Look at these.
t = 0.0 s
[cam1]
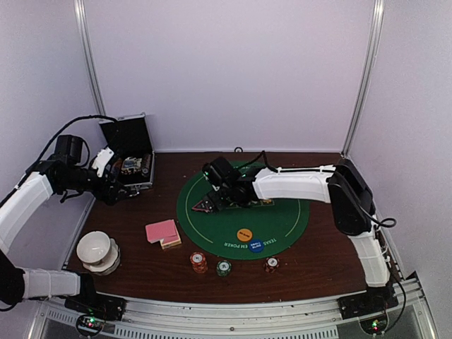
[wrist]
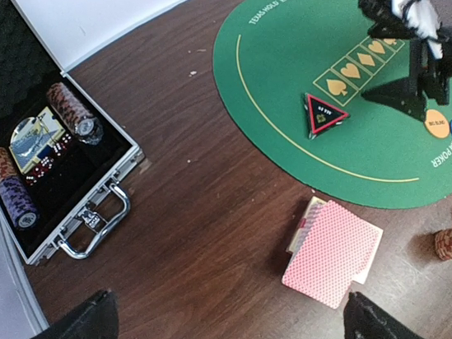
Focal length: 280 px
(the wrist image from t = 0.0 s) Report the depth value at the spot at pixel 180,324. 26 centimeters
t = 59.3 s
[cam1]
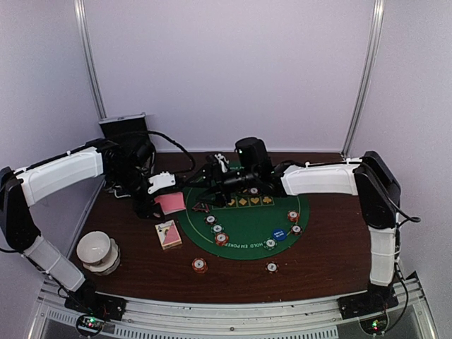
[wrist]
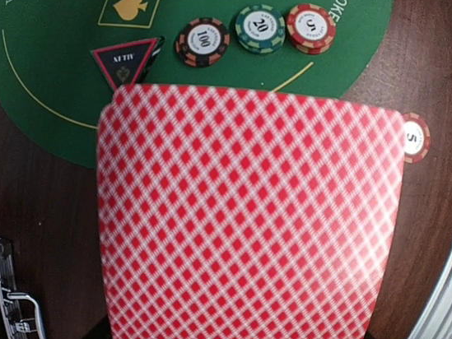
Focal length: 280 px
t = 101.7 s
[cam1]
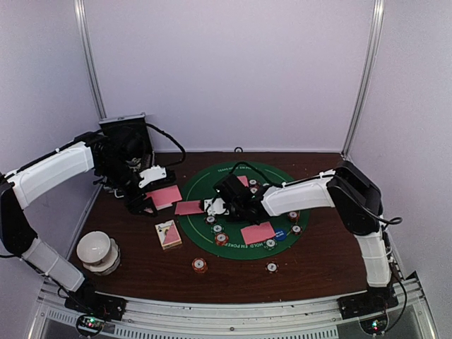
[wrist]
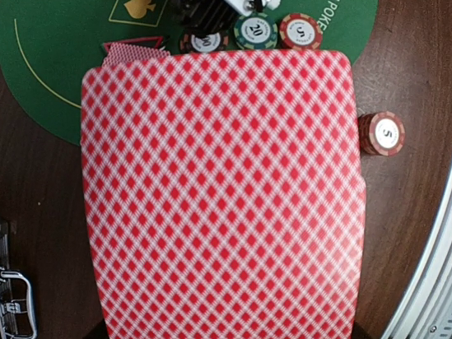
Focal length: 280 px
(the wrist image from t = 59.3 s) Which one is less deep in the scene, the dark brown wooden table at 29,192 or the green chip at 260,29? the green chip
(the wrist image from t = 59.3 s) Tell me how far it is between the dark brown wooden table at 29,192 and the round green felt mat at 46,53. 14 centimeters
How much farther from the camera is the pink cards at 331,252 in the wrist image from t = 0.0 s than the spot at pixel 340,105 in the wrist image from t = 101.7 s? 19 centimeters
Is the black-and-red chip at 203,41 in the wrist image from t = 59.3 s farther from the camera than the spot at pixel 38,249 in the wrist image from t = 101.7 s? nope
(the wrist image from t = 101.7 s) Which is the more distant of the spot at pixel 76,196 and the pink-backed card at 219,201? the spot at pixel 76,196
